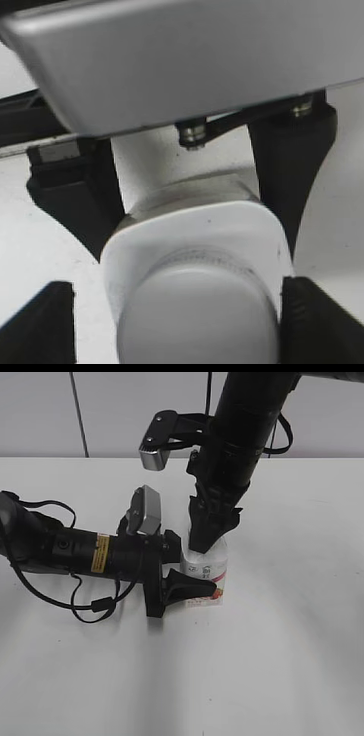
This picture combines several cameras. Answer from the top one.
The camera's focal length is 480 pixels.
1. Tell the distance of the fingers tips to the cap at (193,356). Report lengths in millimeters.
12
